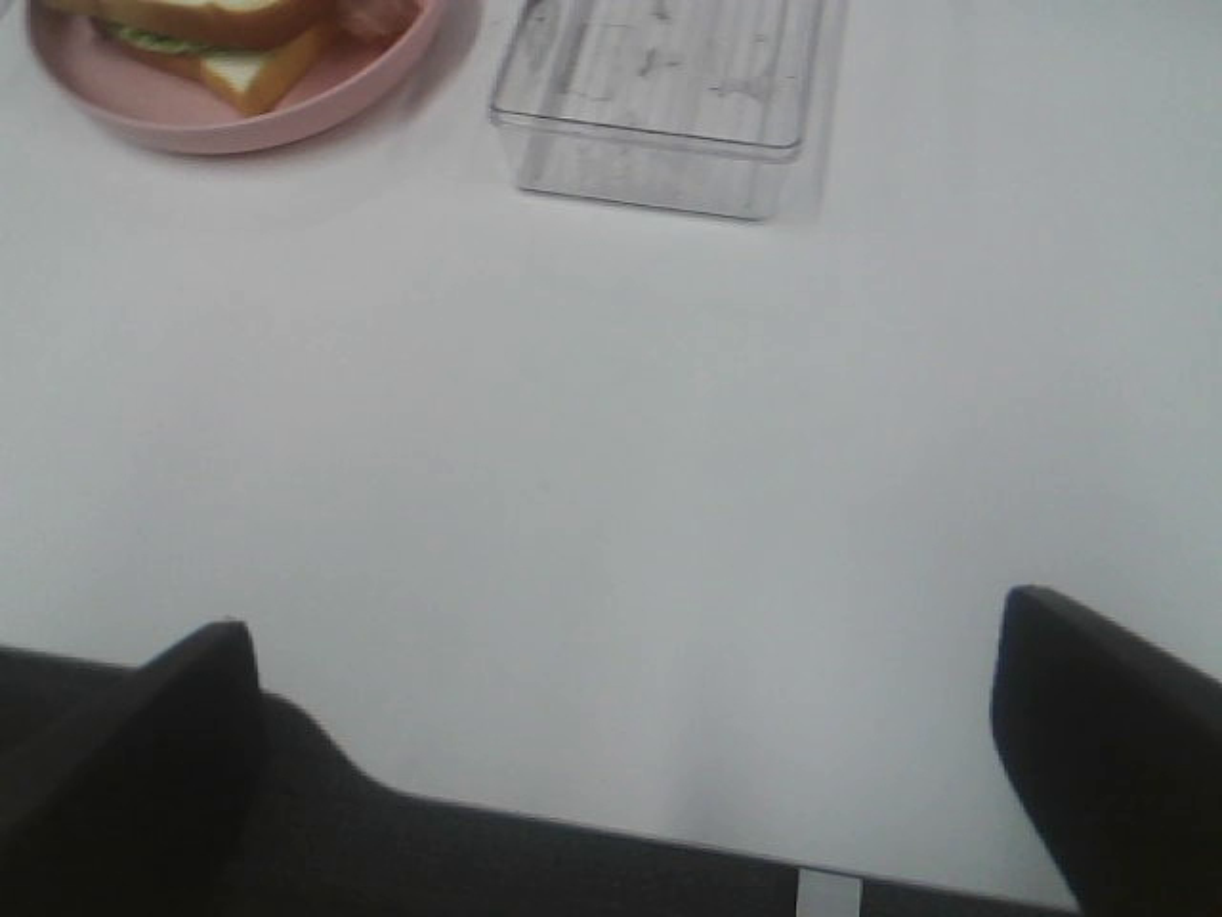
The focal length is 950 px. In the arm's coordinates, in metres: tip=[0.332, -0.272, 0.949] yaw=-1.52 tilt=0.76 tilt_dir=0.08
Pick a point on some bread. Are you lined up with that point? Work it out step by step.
Bread: at (252, 81)
Going straight down, the gripper lands at: (614, 764)
Offset right in the picture: about -0.165 m
Offset up in the picture: about 0.300 m
Picture right, in the arm's axes = (cos(yaw), sin(yaw)) = (cos(-1.52), sin(-1.52)) = (0.051, -0.999)
Picture up, in the arm's axes = (-sin(yaw), cos(yaw)) = (0.999, 0.051)
Move = offset right * picture right + offset up * picture up = -0.165 * (0.051, -0.999) + 0.300 * (0.999, 0.051) = (0.291, 0.180) m
New position = tip + move = (0.332, -0.272) + (0.291, 0.180) = (0.623, -0.092) m
Distance to move = sqrt(0.291^2 + 0.180^2) = 0.342 m
Lined up (within 0.02 m)? 0.342 >= 0.02, so no
